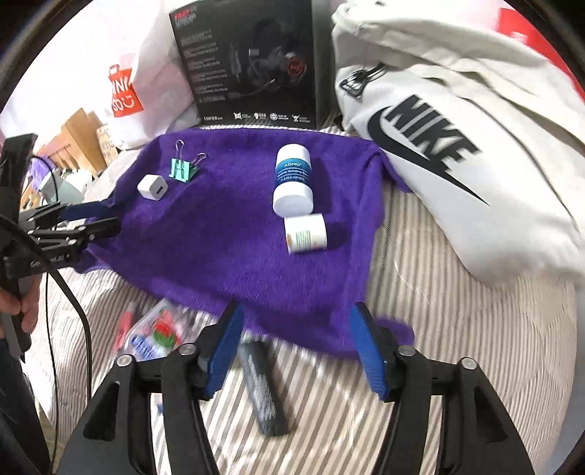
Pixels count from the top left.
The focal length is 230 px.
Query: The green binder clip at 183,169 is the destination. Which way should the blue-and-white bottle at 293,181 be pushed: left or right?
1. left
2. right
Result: 1. left
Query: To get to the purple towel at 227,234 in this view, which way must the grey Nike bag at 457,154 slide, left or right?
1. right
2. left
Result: 2. left
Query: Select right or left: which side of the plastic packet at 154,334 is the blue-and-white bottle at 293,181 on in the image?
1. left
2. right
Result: 2. right
